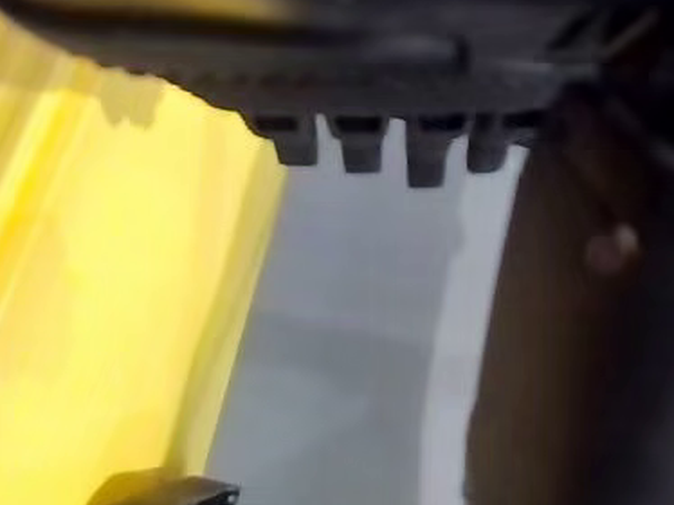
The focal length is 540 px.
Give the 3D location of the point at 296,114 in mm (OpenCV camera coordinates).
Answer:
(-6, -21, 83)

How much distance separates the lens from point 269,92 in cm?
7.0

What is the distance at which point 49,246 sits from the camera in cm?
18.2

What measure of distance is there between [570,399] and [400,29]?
42 mm

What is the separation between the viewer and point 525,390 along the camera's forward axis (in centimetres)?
6.2

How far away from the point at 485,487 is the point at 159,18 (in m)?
0.065

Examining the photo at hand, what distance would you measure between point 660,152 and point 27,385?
19.9 centimetres

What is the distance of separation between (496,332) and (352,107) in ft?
0.119

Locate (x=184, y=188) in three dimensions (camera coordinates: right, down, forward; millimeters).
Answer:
(-82, -35, 300)

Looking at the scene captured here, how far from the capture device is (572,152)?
55 mm

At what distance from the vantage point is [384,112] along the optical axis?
77 mm

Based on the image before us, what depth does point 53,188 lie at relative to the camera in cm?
17.7

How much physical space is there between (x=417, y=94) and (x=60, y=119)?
0.483 feet

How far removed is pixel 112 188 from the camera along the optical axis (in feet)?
0.705

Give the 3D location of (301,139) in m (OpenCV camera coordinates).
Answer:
(-0.007, -0.022, 0.104)

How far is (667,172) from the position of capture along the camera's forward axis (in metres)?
0.046

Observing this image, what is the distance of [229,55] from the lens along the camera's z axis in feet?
0.191

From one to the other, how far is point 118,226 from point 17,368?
6.5 centimetres
